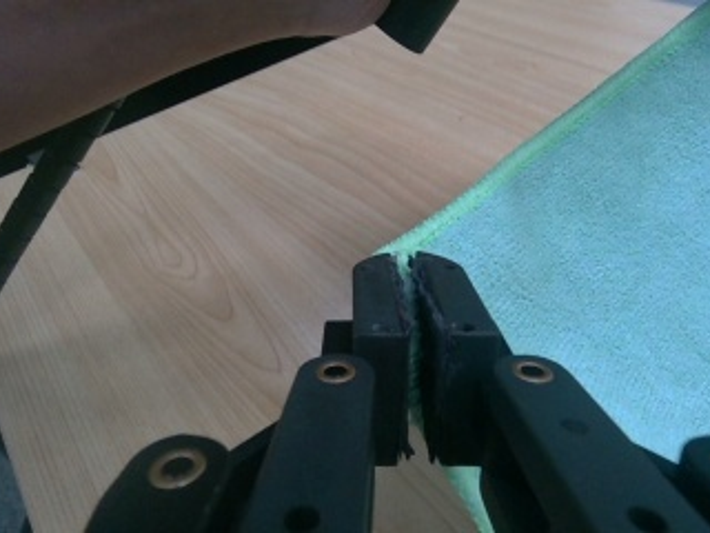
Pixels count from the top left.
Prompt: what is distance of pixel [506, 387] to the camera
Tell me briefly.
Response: Along the camera's viewing axis, pixel [506, 387] is 6.6 centimetres out.

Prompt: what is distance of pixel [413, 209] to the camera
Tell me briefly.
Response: Along the camera's viewing axis, pixel [413, 209] is 27.2 centimetres out.

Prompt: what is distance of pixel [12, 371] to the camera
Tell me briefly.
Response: Along the camera's viewing axis, pixel [12, 371] is 21.8 centimetres out.

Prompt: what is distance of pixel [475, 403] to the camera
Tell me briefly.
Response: Along the camera's viewing axis, pixel [475, 403] is 7.5 centimetres out.

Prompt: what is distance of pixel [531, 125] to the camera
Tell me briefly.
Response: Along the camera's viewing axis, pixel [531, 125] is 32.2 centimetres out.

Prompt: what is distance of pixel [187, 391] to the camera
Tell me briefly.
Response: Along the camera's viewing axis, pixel [187, 391] is 20.3 centimetres out.

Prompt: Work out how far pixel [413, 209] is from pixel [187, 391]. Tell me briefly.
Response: The Euclidean distance from pixel [413, 209] to pixel [187, 391] measures 15.0 centimetres.

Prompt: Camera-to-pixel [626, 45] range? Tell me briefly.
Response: Pixel [626, 45] lies at roughly 39.4 centimetres from the camera.

